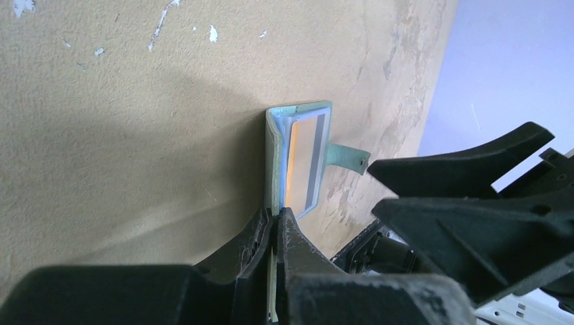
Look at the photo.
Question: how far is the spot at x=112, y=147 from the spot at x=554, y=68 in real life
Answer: Straight line: 735 mm.

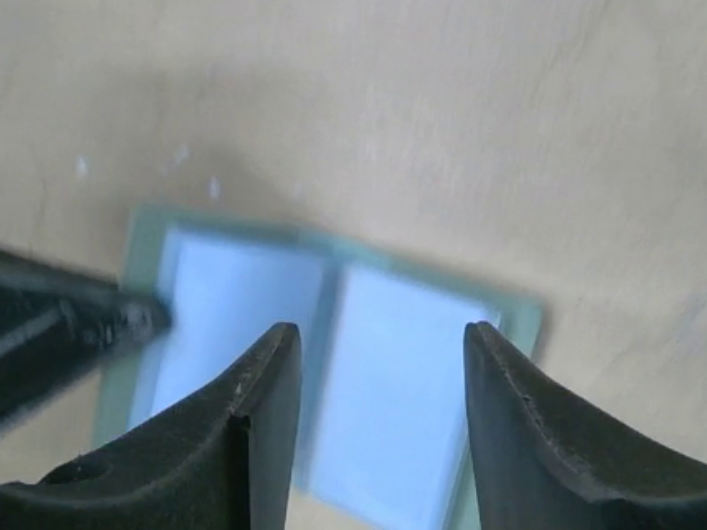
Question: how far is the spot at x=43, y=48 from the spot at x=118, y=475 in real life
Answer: Straight line: 304 mm.

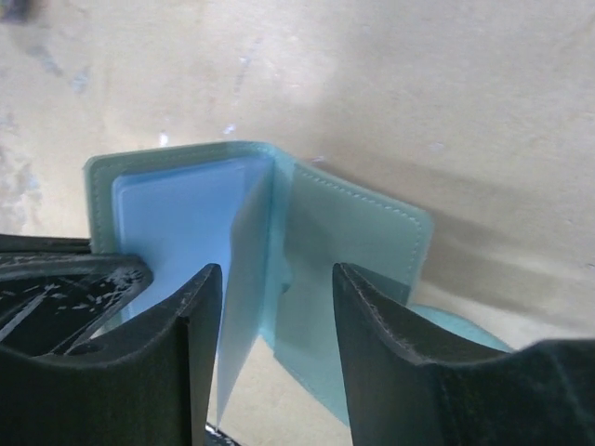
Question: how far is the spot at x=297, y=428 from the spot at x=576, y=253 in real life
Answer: Straight line: 199 mm.

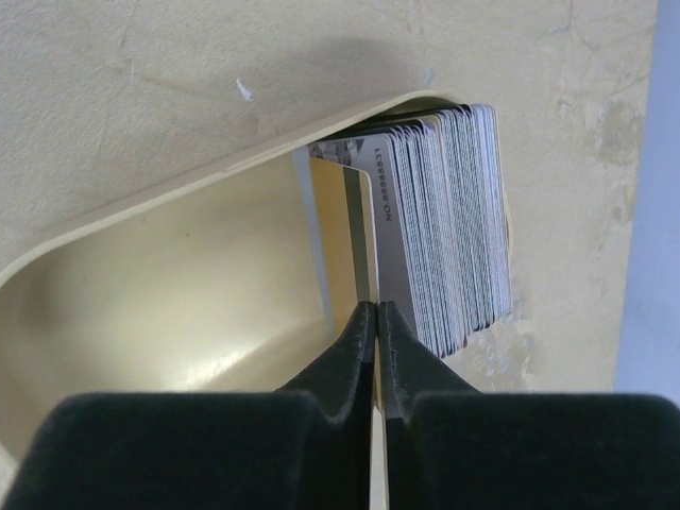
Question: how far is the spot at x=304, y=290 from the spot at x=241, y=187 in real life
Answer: Straight line: 51 mm.

